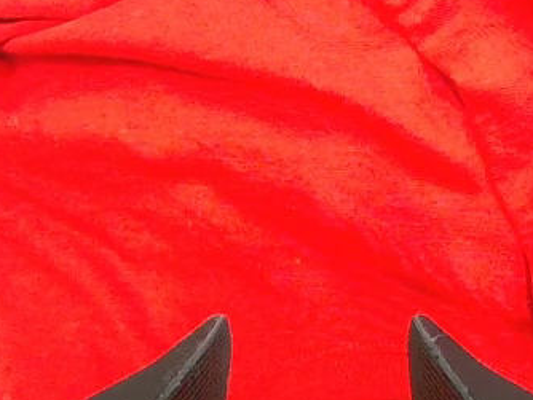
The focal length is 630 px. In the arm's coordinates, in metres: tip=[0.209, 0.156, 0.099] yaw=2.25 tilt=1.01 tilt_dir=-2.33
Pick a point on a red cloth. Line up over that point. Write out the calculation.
Red cloth: pixel (319, 101)
Spot straight below the gripper: (364, 332)
Error right in the image ~ -0.009 m
Error up in the image ~ 0.075 m
Image right, in the arm's axes = (cos(yaw), sin(yaw)) = (cos(2.25), sin(2.25)) = (-0.628, 0.778)
Image up, in the arm's axes = (-sin(yaw), cos(yaw)) = (-0.778, -0.628)
Move = error right * image right + error up * image up = -0.009 * (-0.628, 0.778) + 0.075 * (-0.778, -0.628) = (-0.053, -0.054) m
Target = tip + move = (0.209, 0.156) + (-0.053, -0.054) = (0.156, 0.102) m
Length of the move = sqrt((-0.053)**2 + (-0.054)**2) = 0.076 m
Lined up already (within 0.02 m)? 0.076 >= 0.02, so no
